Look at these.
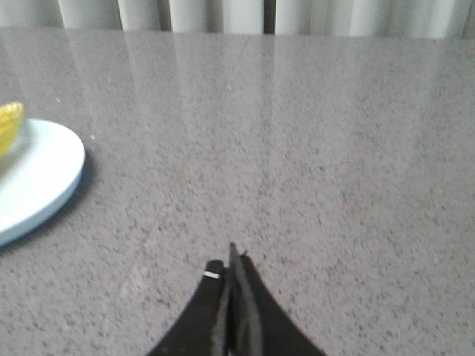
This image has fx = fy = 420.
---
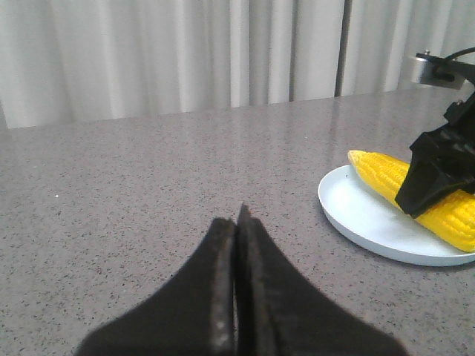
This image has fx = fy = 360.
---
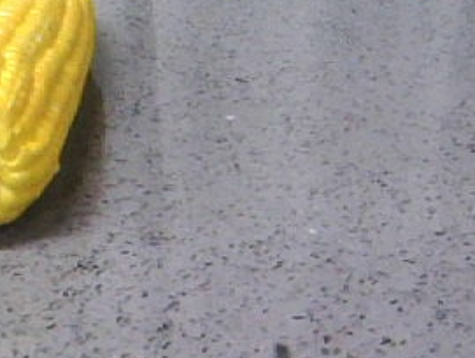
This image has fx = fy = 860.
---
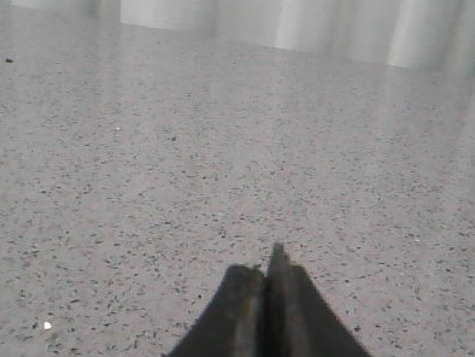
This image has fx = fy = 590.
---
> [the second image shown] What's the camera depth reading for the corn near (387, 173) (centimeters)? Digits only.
40.1
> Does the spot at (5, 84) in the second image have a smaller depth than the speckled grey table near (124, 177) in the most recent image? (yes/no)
No
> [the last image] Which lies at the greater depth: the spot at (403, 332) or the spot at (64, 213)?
spot at (64, 213)
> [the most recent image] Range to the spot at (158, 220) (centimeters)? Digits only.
30.1
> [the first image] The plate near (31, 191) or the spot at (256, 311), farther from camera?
plate near (31, 191)
